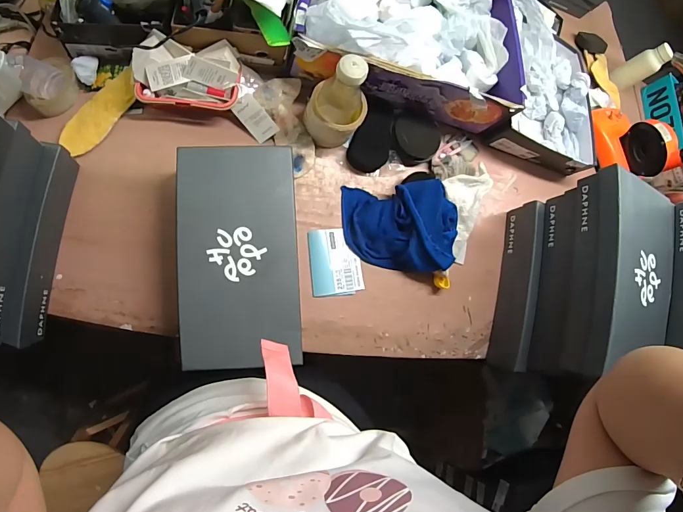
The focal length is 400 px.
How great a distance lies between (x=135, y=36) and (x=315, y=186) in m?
0.382

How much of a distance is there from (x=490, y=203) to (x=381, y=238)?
258 mm

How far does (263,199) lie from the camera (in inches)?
20.72

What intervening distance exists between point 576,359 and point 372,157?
45.4 centimetres

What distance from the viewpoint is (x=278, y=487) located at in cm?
23.5

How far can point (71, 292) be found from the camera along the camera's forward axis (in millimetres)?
522

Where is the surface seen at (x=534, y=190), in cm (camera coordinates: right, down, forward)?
(41.3, -13.0, 77.9)

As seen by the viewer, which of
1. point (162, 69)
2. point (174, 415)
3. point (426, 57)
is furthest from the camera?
point (426, 57)

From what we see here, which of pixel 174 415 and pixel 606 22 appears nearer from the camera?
pixel 174 415

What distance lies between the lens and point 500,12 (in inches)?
25.30

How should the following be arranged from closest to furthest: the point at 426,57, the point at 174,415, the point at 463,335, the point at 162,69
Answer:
1. the point at 174,415
2. the point at 162,69
3. the point at 426,57
4. the point at 463,335

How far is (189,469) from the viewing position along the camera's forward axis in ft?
0.843

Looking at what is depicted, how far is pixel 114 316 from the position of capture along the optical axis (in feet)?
1.784

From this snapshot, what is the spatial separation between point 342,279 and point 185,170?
292 millimetres

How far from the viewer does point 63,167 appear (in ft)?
1.561

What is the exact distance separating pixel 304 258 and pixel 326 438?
0.347 metres

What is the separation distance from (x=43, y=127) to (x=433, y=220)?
26.96 inches

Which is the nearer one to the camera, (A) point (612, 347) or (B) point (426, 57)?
(A) point (612, 347)

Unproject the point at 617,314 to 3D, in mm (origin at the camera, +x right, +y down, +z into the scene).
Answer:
(374, 83, 445)

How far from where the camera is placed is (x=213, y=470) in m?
0.264

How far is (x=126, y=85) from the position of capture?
1.780ft

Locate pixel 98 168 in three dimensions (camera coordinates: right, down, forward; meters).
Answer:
(-0.390, -0.139, 0.555)

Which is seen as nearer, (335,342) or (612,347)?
(612,347)
